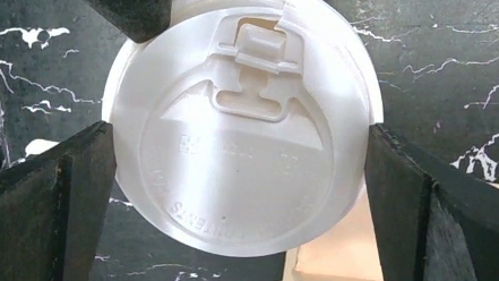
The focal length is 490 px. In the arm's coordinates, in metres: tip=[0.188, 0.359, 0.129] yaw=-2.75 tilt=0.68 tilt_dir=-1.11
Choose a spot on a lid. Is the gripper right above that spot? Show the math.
Lid: at (241, 98)
Going straight down, the gripper lands at: (238, 132)
Gap right in the image ≈ 0.002 m
Gap up in the image ≈ 0.012 m
Image right, in the arm's axes = (cos(yaw), sin(yaw)) = (cos(-2.75), sin(-2.75)) = (-0.924, -0.382)
Image up, in the arm's axes = (-sin(yaw), cos(yaw)) = (0.382, -0.924)
Move = gap right * image right + gap up * image up = 0.002 * (-0.924, -0.382) + 0.012 * (0.382, -0.924) = (0.003, -0.012) m
Goal = tip + move = (0.188, 0.359) + (0.003, -0.012) = (0.191, 0.347) m
Distance to move = sqrt(0.003^2 + (-0.012)^2) = 0.012 m
Lined up (within 0.02 m)? 0.012 < 0.02, so yes
